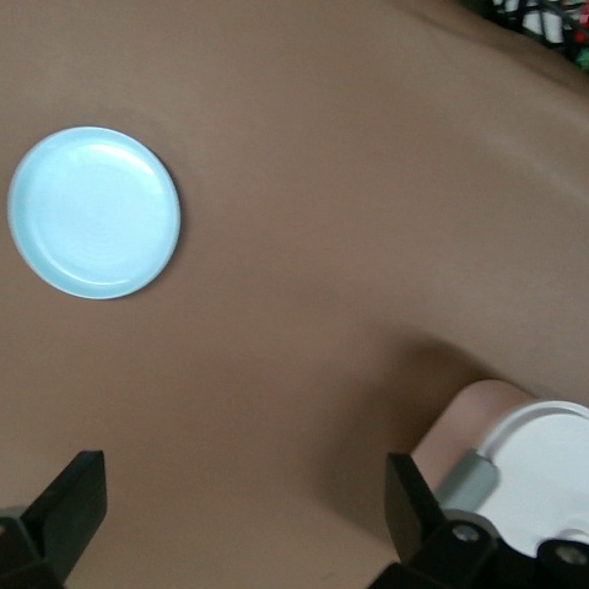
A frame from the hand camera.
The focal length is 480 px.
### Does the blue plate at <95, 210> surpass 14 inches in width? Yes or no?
No.

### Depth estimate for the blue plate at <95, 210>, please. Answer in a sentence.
The z-distance from the camera to the blue plate at <95, 210> is 0.53 meters.

